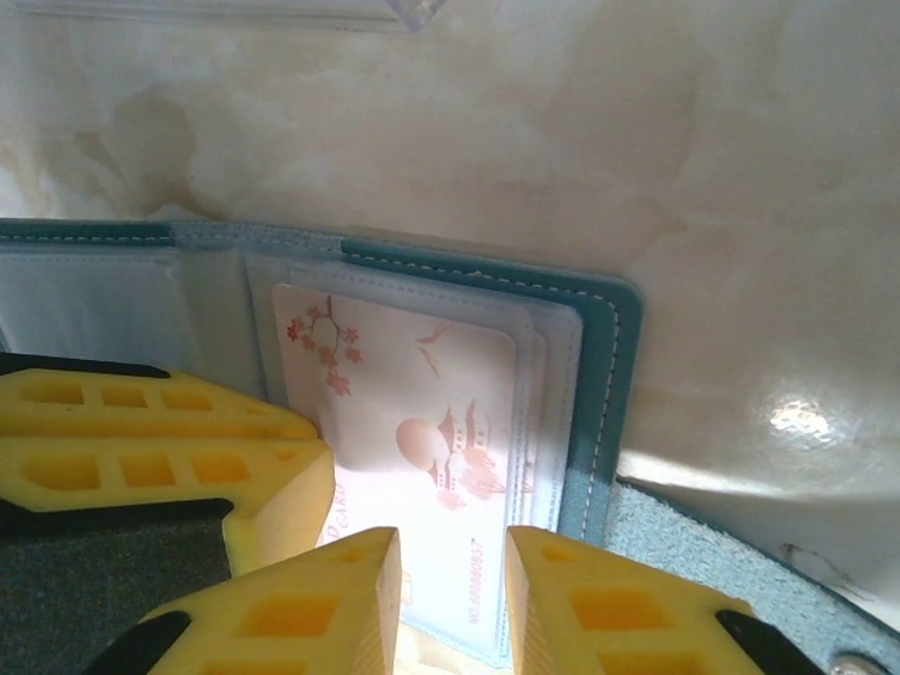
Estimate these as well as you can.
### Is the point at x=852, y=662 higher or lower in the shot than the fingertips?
lower

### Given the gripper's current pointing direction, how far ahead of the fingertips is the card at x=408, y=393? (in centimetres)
2.6

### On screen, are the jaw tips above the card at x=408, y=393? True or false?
false

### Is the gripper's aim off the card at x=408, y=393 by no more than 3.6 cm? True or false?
true

